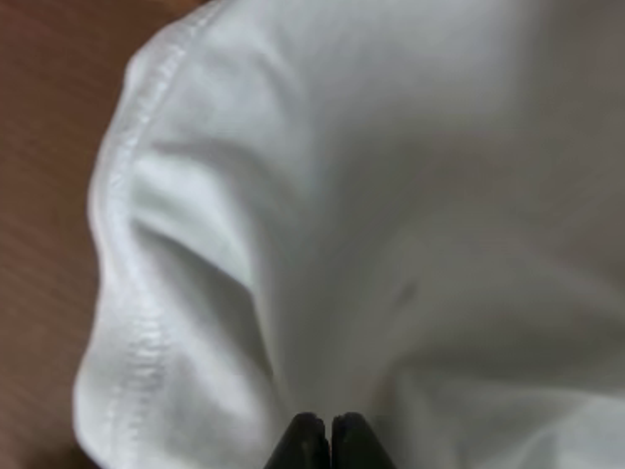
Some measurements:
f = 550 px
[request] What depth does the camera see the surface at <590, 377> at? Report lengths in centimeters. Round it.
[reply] About 13 centimeters
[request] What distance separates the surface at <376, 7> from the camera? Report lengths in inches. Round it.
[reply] About 5 inches
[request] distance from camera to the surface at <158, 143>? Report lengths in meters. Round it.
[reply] About 0.13 meters
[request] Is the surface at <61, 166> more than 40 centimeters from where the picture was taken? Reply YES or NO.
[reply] NO
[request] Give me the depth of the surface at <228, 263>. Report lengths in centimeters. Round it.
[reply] About 13 centimeters
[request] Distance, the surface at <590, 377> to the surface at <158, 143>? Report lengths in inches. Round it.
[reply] About 5 inches
